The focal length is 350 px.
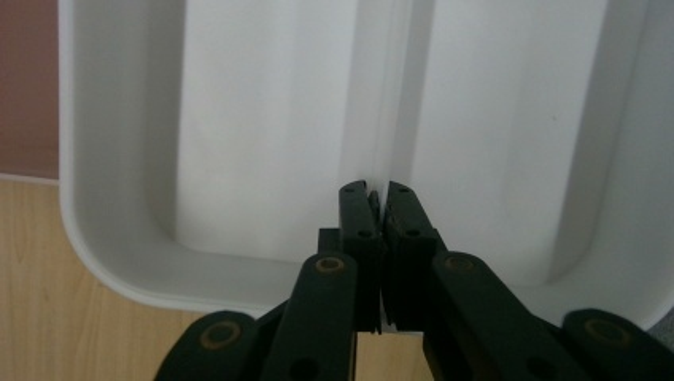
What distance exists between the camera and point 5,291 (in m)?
0.324

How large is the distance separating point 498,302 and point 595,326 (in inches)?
0.64

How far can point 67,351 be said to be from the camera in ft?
1.070

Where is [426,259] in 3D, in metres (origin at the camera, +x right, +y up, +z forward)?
(0.021, -0.016, 0.079)

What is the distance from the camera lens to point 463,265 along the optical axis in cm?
7.3

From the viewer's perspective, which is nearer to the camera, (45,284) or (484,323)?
(484,323)

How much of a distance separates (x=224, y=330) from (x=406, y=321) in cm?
4.4

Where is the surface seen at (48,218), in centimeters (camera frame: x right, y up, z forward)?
(-25.9, -2.5, 30.7)

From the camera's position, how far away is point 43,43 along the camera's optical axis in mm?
252

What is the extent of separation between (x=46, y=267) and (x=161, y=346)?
0.129 m

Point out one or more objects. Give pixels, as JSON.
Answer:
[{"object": "tray", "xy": [263, 143]}]

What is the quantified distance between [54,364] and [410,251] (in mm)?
412

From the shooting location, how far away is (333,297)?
64 mm

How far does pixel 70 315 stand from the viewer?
319 mm

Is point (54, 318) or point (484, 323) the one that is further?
point (54, 318)

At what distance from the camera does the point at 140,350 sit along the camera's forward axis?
31.6 centimetres

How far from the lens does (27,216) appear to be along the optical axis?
12.16 inches
